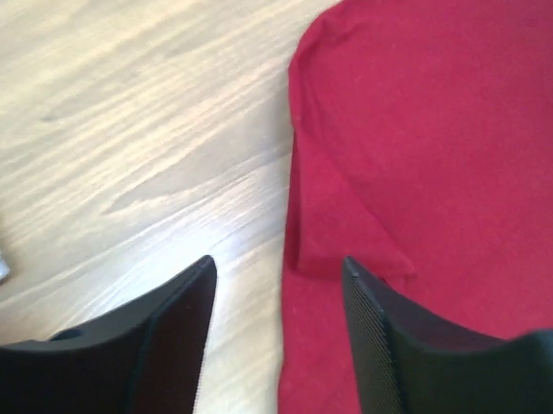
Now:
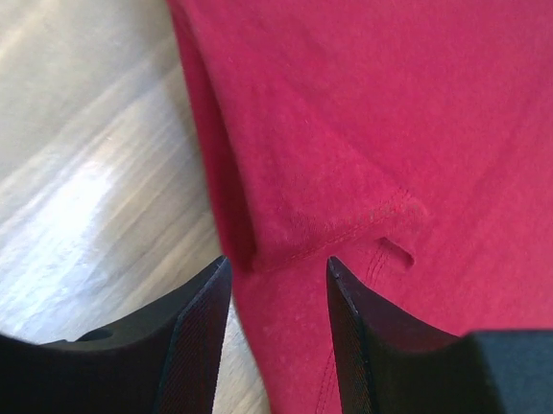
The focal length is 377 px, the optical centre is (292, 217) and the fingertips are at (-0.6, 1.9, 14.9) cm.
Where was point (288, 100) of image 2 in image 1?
[338, 181]
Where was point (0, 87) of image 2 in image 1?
[207, 147]
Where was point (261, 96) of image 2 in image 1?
[322, 173]
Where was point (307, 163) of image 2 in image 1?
[339, 214]
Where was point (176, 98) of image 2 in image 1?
[284, 169]
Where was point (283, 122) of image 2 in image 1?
[332, 189]
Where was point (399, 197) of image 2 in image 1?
[394, 252]
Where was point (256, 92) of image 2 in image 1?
[319, 170]
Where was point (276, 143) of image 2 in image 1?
[324, 198]
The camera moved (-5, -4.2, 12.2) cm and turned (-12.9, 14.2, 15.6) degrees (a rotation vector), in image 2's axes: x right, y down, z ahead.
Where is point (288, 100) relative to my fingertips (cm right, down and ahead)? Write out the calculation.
Match in image 1: (338, 181)
Lens distortion: small
Corrected for the turn = (338, 181) rotated by (12.9, -14.2, -15.6) degrees = (221, 93)
Shift in x = 221 - 288 = -67 px
Pixels from centre = 221 - 292 = -71 px
Depth = (focal length · move right - pixels from centre · move ahead) / shift = (377 · (-5) - (-71) · 12.2) / (-67) = (-1885 - (-866.2)) / (-67) = -1018.8 / (-67) = 15.2 cm
Right of the camera = (x - centre x) · depth / focal length = (288 - 292) · 15.2 / 377 = -0.2 cm
Down from the camera = (y - centre y) · depth / focal length = (100 - 217) · 15.2 / 377 = -4.7 cm
Offset = (right, down, depth) - fingertips = (-0.2, -4.7, 15.2) - (-0.6, 1.9, 14.9) = (0.4, -6.6, 0.3) cm
Between the fingers? no
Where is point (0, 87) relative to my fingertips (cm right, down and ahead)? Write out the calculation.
Match in image 1: (207, 147)
Lens distortion: too large to triangulate
Depth ≈ 14.6 cm
Right of the camera ≈ -11.5 cm
Down from the camera ≈ -5.1 cm
Offset = (right, down, depth) - fingertips = (-11.5, -5.1, 14.6) - (-0.6, 1.9, 14.9) = (-10.9, -7.0, -0.3) cm
Between the fingers? no
